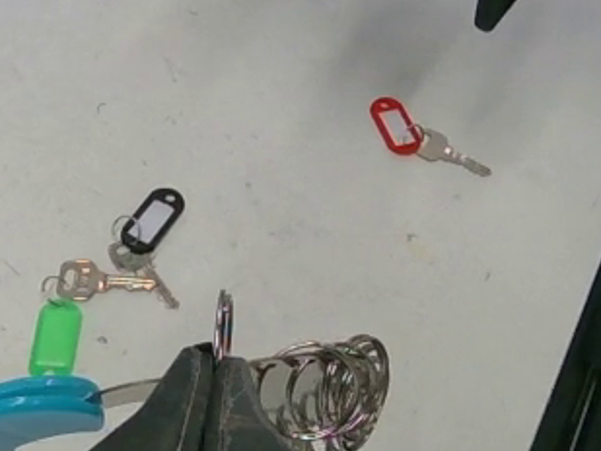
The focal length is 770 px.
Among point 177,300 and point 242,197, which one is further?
point 242,197

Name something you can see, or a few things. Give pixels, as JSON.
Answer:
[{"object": "keyring", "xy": [224, 325]}]

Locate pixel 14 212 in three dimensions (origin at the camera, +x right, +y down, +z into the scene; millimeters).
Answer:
(-164, -7, 430)

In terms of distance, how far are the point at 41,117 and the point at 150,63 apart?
8.3 centimetres

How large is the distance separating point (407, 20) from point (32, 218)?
0.31 meters

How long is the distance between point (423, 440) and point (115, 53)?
1.033 feet

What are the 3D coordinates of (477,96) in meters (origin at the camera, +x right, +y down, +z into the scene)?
(0.119, -0.087, 0.539)

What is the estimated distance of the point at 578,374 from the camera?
0.43 metres

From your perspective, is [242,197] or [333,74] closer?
[242,197]

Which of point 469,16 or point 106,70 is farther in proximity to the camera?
point 469,16

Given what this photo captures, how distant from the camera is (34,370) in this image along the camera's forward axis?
37.8 cm

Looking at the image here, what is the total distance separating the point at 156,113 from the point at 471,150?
0.671 feet

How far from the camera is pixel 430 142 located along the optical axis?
19.96 inches

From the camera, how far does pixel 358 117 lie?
1.676 ft

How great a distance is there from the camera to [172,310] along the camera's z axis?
1.350ft

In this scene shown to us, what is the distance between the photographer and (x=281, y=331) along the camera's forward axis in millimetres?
415

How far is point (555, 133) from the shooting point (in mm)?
531

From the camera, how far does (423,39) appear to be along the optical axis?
56.2cm
